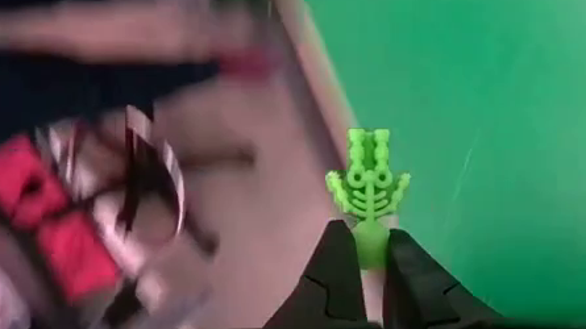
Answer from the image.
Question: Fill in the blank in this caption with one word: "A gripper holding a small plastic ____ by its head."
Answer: Skeleton

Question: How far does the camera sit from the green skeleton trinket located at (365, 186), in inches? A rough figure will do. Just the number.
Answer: 4

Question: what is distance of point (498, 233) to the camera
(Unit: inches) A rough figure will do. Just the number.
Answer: 8

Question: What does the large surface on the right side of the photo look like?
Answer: It is a plain, smooth green surface with a pale edge.

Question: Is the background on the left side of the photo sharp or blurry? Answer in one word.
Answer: Blurry

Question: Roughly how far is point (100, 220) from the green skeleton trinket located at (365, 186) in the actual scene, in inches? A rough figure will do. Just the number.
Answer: 55

